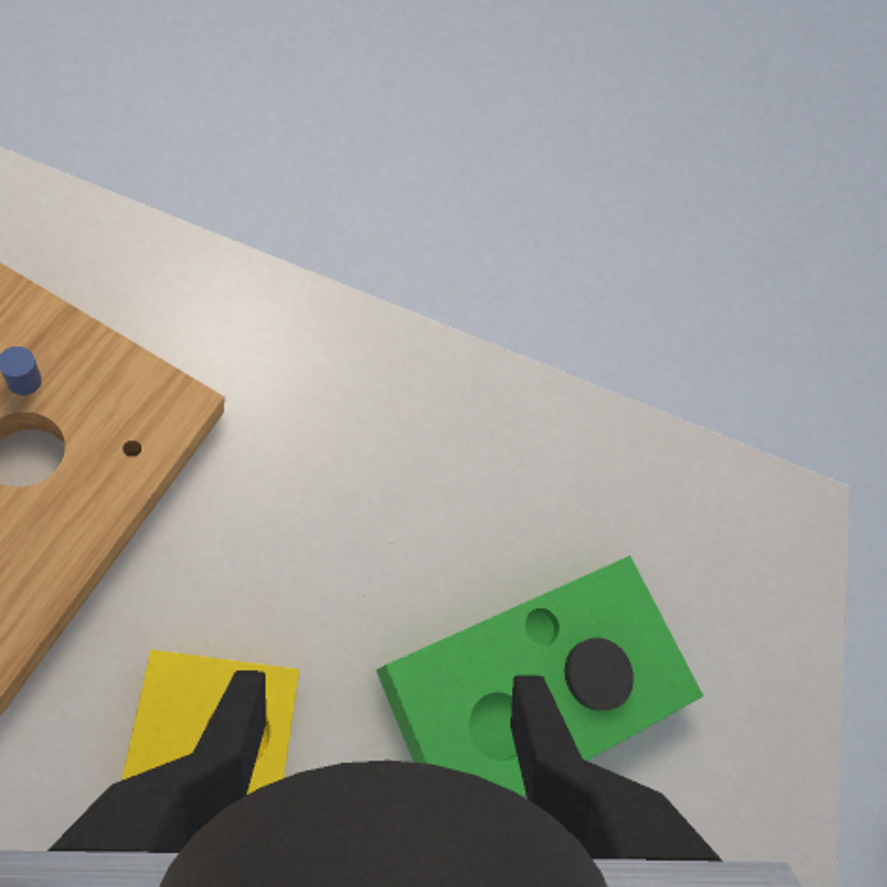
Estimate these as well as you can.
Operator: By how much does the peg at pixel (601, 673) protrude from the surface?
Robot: 0.7 cm
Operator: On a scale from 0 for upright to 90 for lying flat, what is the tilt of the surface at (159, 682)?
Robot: 90 degrees
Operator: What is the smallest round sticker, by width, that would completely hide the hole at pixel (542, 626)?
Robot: 2.3 cm
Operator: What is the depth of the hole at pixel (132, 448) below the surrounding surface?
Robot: 1.8 cm
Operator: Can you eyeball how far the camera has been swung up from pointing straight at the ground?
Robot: 28 degrees
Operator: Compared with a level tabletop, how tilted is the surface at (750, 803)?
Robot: 0 degrees
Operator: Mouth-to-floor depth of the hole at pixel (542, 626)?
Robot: 0.8 cm
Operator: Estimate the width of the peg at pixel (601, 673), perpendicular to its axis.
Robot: 4.2 cm
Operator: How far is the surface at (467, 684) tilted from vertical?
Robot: 90 degrees
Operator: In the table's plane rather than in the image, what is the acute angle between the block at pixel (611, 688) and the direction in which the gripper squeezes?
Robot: 25 degrees
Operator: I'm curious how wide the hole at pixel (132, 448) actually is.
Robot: 1.1 cm
